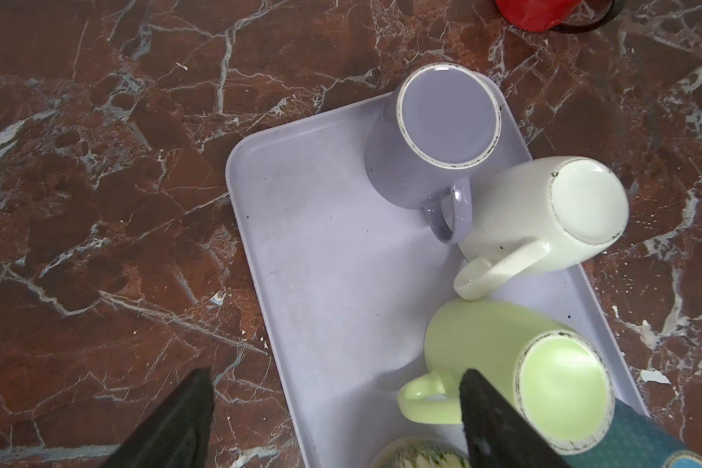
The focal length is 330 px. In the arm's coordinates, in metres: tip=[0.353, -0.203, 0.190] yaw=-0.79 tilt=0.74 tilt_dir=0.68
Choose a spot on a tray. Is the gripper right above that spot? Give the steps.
Tray: at (350, 263)
Spot straight below the gripper: (316, 333)
Offset right in the picture ≈ 0.027 m
Offset up in the picture ≈ 0.053 m
Picture right, in the arm's axes = (cos(yaw), sin(yaw)) = (cos(-0.79), sin(-0.79)) = (0.704, -0.710)
Picture up, in the arm's axes = (-sin(yaw), cos(yaw)) = (0.710, 0.704)
Move = offset right × picture right + offset up × picture up = 0.027 × (0.704, -0.710) + 0.053 × (0.710, 0.704) = (0.057, 0.018) m
Goal = tip + move = (0.353, -0.203) + (0.057, 0.018) = (0.410, -0.185) m
Distance to move = √(0.057² + 0.018²) = 0.060 m
Lined up (within 0.02 m)? 0.060 ≥ 0.02, so no
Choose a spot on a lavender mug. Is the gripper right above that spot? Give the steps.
Lavender mug: at (433, 136)
Spot straight below the gripper: (316, 333)
Offset right in the picture ≈ 0.073 m
Offset up in the picture ≈ 0.122 m
Picture right, in the arm's axes = (cos(yaw), sin(yaw)) = (cos(-0.79), sin(-0.79)) = (0.704, -0.710)
Picture up, in the arm's axes = (-sin(yaw), cos(yaw)) = (0.710, 0.704)
Move = offset right × picture right + offset up × picture up = 0.073 × (0.704, -0.710) + 0.122 × (0.710, 0.704) = (0.138, 0.034) m
Goal = tip + move = (0.353, -0.203) + (0.138, 0.034) = (0.491, -0.169) m
Distance to move = √(0.138² + 0.034²) = 0.142 m
Lined up (within 0.02 m)? 0.142 ≥ 0.02, so no
